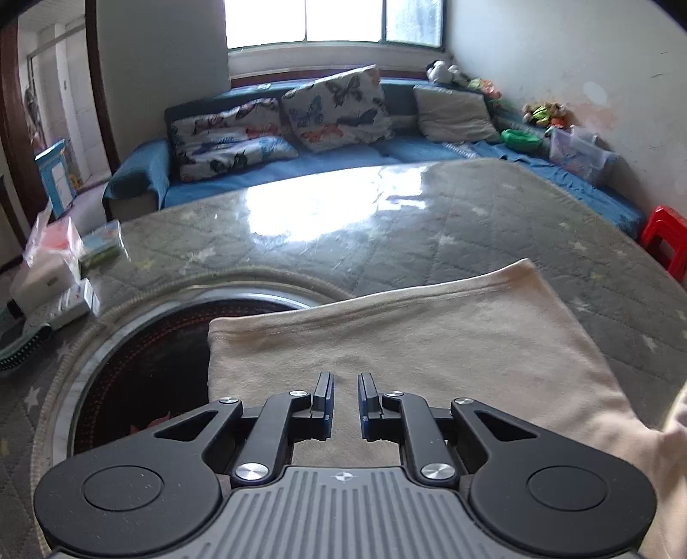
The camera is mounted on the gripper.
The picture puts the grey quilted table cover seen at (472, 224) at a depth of 356mm.
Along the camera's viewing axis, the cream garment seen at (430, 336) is 227mm out.
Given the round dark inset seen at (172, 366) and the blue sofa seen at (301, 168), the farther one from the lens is the blue sofa.
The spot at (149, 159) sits 1093mm from the camera.
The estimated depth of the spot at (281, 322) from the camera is 238mm.
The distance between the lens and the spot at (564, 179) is 1406mm.
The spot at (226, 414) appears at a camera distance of 85mm.
